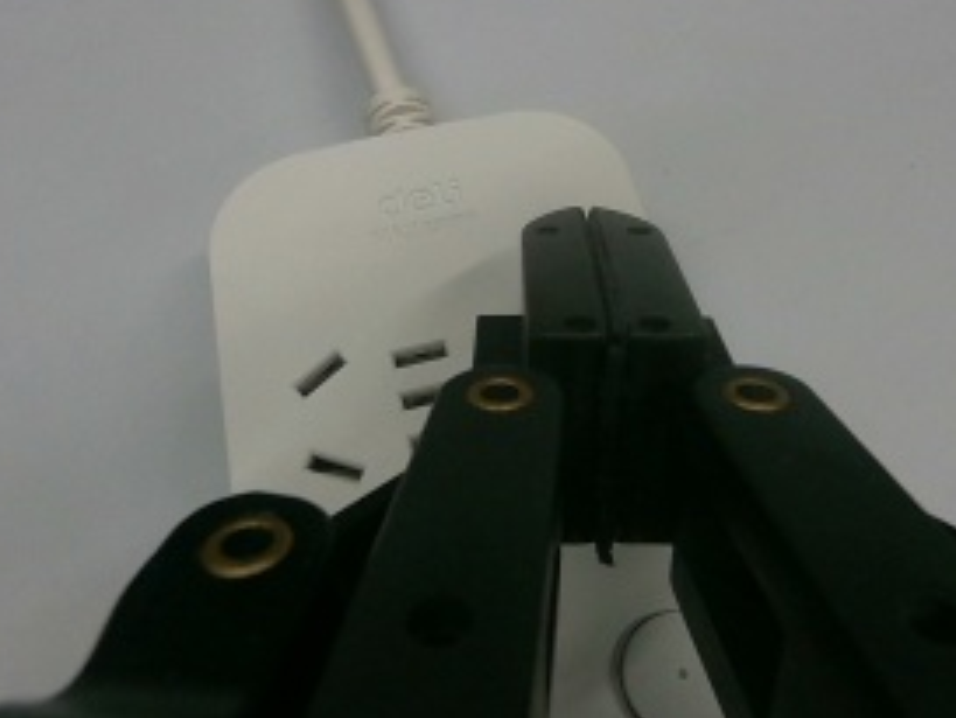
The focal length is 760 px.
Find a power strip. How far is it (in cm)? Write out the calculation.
Pixel: (369, 229)
Edge pixels: (228, 428), (517, 114)
Size in the image = √((517 − 228)² + (428 − 114)²) = 427 px
Physical size ≈ 6.7 cm
Distance = focal length × physical size ÷ size in the image = 760 × 6.7 ÷ 427 = 11.9 cm
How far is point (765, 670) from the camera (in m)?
0.064
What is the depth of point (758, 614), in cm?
6.5
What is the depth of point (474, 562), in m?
0.056
